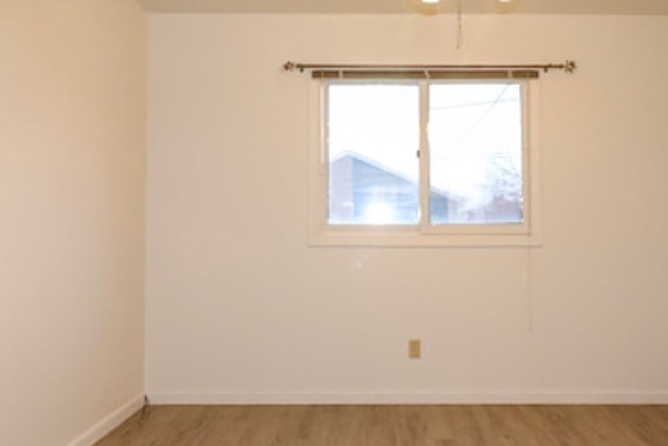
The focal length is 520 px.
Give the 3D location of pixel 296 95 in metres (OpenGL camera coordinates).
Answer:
(-0.22, 0.76, -3.30)

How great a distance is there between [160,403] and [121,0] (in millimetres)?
2320

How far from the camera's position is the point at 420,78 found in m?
3.30

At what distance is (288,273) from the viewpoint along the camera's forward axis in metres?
3.21

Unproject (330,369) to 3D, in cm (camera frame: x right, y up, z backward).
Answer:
(-2, -93, -314)

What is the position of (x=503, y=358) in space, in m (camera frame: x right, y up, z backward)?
(1.06, -0.85, -3.07)

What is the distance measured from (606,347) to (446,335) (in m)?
0.99

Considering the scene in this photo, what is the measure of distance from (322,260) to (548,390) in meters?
1.62

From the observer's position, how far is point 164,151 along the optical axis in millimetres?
3331

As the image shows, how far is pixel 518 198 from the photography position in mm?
3222

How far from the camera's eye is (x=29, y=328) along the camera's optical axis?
2.15m

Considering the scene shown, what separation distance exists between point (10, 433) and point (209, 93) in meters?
2.14

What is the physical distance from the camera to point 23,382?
2097mm

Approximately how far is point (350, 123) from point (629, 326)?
2.15 metres

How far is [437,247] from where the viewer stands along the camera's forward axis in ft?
10.4

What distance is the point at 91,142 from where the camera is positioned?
2721 mm

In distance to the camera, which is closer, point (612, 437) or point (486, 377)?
point (612, 437)

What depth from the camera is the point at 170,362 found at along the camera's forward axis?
319cm

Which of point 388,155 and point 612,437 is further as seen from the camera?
point 388,155

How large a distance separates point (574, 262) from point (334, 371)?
1642 millimetres
